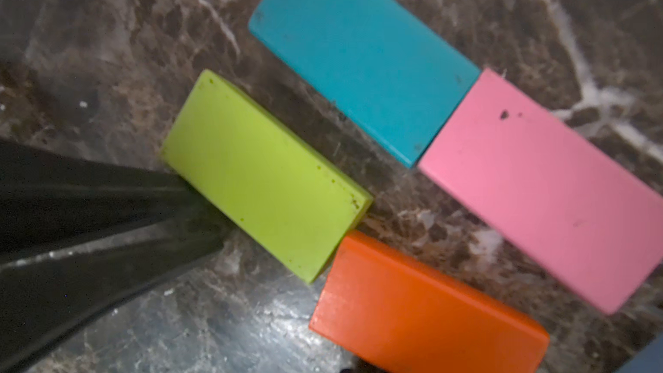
The physical width of the green brick seen at (288, 197) comes out to 1.2 inches.
At full length, the green brick seen at (288, 197) measures close to 2.4 inches.
